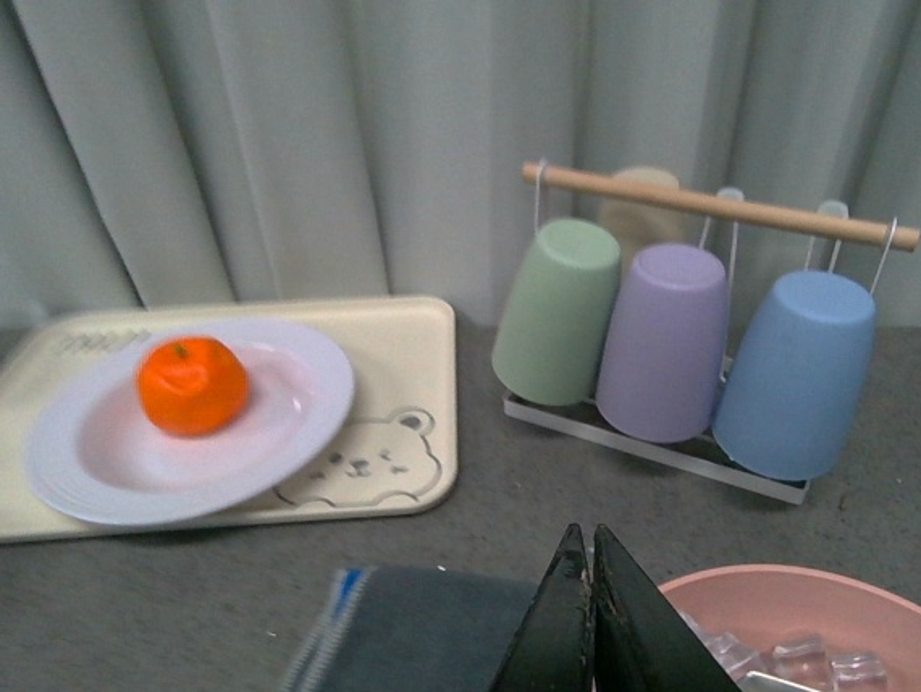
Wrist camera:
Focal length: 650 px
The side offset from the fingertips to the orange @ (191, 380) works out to 23 cm to the left.
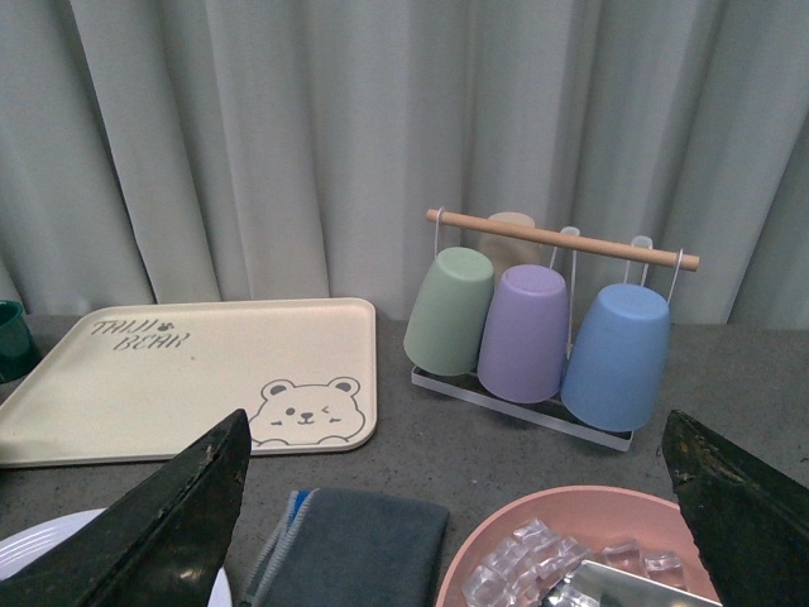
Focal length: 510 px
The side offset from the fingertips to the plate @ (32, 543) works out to 28 cm to the left.
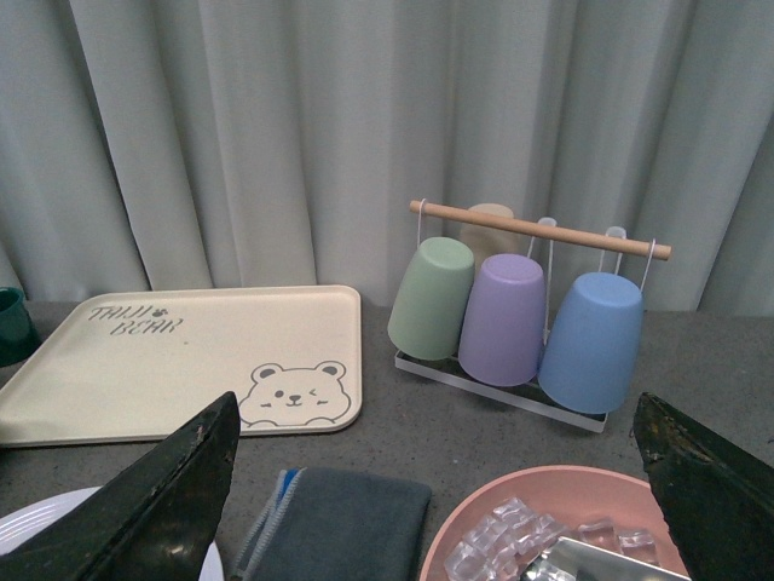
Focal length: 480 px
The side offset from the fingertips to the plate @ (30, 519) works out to 28 cm to the left.
